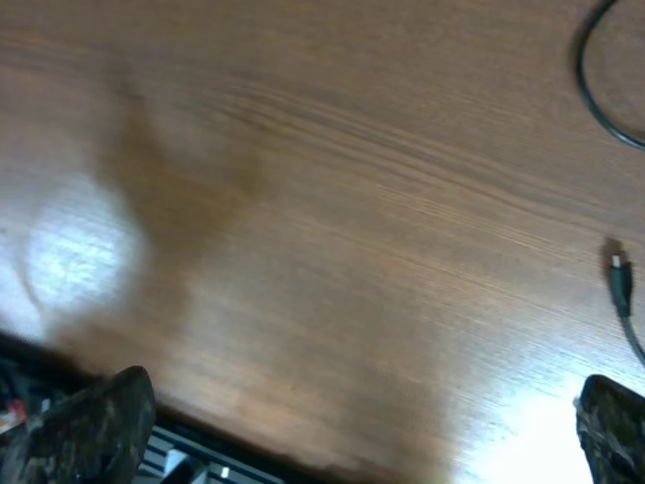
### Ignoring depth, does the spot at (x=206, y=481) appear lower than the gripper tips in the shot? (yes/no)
yes

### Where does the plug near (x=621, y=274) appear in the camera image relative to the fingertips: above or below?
above

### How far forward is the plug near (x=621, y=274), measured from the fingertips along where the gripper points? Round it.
0.23 meters

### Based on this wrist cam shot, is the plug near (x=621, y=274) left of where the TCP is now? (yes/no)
no

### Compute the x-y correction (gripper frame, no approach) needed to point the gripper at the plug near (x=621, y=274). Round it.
0.20 meters right, 0.10 meters down

